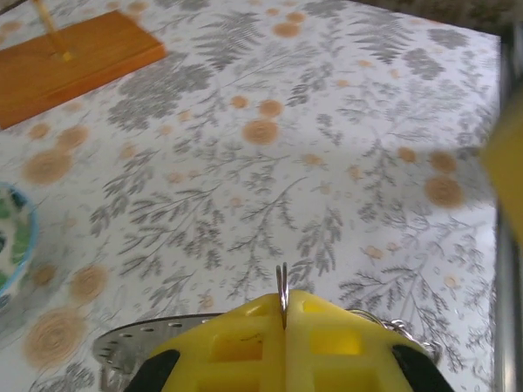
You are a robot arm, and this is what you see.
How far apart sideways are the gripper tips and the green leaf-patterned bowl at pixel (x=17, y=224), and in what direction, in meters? 0.212 m to the left
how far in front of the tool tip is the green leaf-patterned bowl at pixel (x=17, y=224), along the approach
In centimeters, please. approximately 15.8 cm
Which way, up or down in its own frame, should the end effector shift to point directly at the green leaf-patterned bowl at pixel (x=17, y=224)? down
